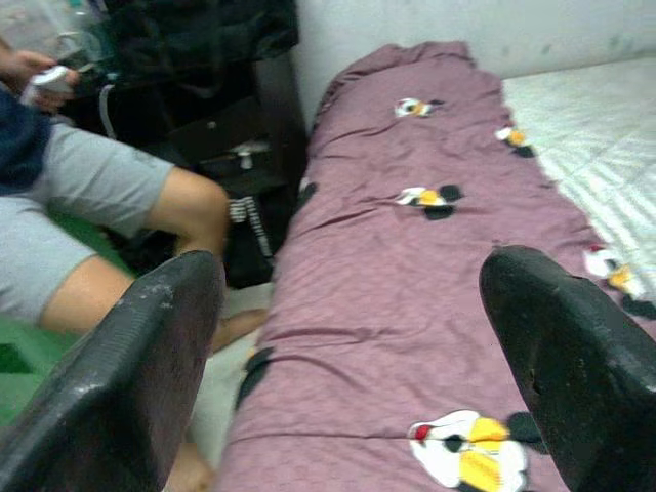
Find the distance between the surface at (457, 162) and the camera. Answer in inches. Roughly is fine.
35 in
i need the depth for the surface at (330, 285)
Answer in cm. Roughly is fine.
66 cm
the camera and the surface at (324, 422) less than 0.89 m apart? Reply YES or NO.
YES
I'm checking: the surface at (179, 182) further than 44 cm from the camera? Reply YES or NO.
YES
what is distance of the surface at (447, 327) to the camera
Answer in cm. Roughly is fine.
53 cm
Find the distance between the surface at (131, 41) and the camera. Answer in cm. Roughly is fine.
102 cm
